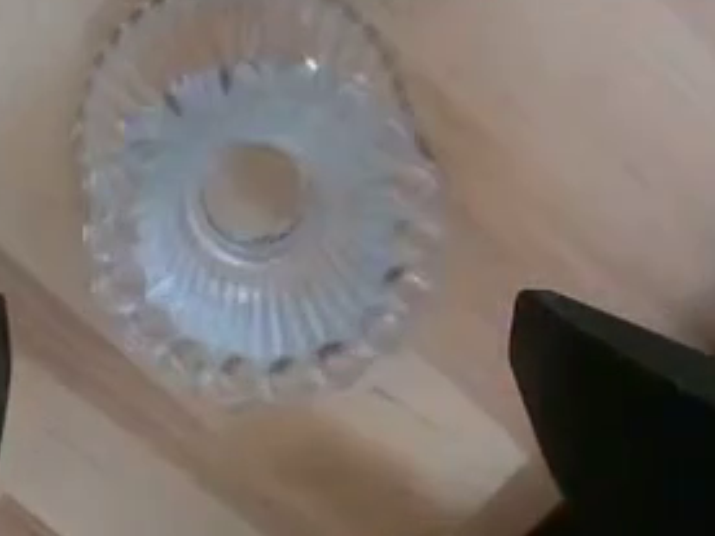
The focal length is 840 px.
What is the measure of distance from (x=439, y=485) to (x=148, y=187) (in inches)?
3.84

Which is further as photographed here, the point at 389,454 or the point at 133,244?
the point at 389,454

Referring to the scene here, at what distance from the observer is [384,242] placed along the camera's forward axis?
0.188 meters

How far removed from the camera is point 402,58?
0.602 ft

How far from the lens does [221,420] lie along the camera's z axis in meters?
0.198

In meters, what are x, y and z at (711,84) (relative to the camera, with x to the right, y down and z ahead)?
(0.073, -0.039, 0.189)

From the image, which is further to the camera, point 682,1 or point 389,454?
point 389,454

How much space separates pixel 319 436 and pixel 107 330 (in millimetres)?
55

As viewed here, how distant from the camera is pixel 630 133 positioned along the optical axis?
190mm

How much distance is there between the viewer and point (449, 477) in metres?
0.209

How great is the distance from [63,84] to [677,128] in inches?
5.20

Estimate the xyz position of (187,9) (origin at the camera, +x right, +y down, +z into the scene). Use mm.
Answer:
(-36, -56, 174)

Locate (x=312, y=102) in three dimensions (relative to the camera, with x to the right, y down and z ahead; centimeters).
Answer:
(-1.0, -3.6, 18.0)

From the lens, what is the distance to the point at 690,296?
0.201 meters

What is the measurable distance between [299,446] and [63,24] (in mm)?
110

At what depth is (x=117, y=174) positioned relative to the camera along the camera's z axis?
18.2 centimetres

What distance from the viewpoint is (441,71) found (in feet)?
0.607

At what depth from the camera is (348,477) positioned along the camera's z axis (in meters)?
0.206

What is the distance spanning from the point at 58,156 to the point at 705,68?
0.458 ft

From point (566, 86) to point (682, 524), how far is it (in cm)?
11.8
